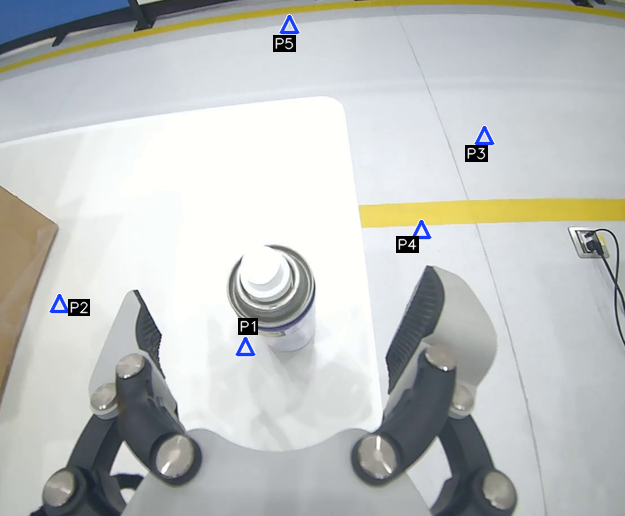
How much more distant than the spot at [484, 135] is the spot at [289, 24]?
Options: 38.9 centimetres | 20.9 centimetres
38.9 centimetres
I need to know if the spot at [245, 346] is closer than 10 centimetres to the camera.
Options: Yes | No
No
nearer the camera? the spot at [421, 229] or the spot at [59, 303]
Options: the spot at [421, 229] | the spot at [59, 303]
the spot at [59, 303]
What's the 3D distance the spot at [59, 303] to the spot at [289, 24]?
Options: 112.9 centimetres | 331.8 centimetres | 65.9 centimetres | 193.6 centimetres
193.6 centimetres
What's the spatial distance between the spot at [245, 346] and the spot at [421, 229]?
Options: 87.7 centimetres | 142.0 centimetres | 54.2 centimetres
87.7 centimetres
